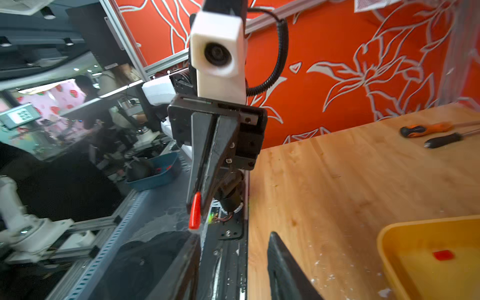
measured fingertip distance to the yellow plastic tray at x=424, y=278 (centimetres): 37.7
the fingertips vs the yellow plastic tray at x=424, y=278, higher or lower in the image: higher
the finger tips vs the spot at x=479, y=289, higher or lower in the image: higher
